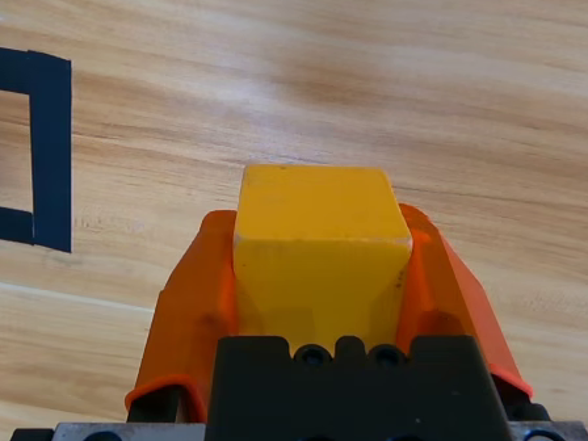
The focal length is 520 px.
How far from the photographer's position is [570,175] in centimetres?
24.1

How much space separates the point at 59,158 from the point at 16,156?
2.2 cm

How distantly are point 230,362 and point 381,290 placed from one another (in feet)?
0.172

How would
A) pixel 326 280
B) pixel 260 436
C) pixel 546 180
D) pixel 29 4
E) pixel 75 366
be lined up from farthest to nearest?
pixel 75 366, pixel 546 180, pixel 29 4, pixel 326 280, pixel 260 436

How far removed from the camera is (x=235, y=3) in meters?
0.212

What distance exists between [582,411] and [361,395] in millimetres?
296

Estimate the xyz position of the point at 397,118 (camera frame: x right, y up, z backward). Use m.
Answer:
(0.047, 0.046, -0.232)

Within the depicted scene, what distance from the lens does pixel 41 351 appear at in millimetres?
306

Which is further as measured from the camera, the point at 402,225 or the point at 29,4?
the point at 29,4

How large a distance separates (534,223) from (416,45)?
0.353 ft

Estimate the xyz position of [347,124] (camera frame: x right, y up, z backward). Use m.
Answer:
(0.024, 0.044, -0.234)

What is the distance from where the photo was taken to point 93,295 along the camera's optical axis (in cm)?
28.5

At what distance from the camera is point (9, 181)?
0.255 m

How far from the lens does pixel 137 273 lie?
277 mm

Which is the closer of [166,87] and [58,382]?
[166,87]

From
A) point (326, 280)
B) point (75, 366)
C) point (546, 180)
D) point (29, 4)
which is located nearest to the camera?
point (326, 280)

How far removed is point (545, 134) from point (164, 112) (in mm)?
175

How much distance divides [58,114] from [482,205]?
0.680ft

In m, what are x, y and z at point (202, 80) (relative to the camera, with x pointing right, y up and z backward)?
(-0.041, 0.063, -0.228)

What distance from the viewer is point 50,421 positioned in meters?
0.332

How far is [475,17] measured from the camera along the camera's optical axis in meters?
0.210

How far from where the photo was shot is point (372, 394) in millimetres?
76

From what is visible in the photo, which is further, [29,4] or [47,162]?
[47,162]
